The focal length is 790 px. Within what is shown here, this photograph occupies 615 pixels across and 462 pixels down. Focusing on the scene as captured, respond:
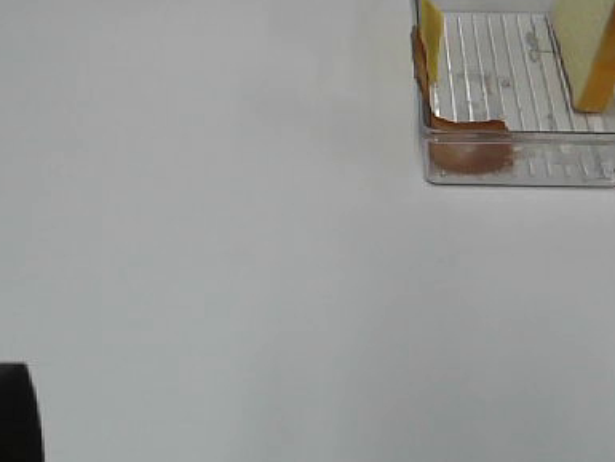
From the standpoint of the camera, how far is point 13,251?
1.479ft

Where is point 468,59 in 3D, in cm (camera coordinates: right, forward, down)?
(11.4, 55.0, -12.1)

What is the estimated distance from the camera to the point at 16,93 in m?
0.533

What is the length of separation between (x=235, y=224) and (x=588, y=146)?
21.0cm

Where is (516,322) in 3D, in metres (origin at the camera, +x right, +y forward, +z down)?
(0.111, 0.415, 0.048)

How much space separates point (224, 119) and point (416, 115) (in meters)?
0.126

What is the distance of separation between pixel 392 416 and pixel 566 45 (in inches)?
11.64

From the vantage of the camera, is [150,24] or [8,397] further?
[150,24]

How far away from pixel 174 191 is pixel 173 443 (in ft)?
0.523

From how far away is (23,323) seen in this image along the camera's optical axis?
42.0cm

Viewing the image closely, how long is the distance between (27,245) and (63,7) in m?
0.223

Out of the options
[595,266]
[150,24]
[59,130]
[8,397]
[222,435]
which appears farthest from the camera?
[150,24]

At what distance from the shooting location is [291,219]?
0.462m

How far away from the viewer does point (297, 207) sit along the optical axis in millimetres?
468

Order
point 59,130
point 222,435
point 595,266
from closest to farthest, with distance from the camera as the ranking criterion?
point 222,435, point 595,266, point 59,130

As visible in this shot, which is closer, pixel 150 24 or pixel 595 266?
pixel 595 266

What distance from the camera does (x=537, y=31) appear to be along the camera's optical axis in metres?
0.569

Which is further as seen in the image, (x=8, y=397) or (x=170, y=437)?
(x=170, y=437)

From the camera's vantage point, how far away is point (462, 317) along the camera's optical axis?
417mm

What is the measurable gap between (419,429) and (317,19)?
0.326 m

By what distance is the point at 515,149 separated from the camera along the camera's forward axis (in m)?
0.455

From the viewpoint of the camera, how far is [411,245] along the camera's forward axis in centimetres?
44.8

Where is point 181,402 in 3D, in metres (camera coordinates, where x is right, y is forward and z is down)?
(-0.061, 0.390, 0.083)
